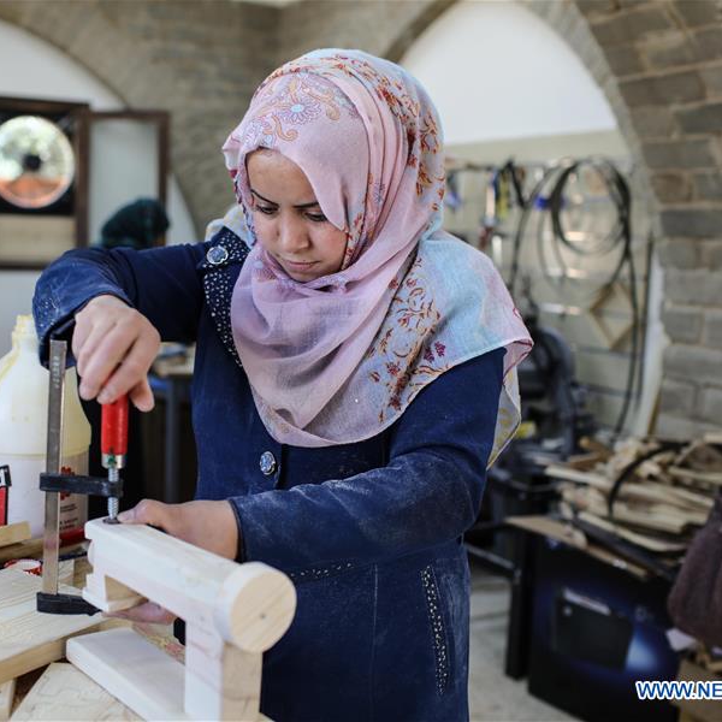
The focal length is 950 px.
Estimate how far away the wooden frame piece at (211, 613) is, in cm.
88.0
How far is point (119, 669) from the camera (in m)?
0.99
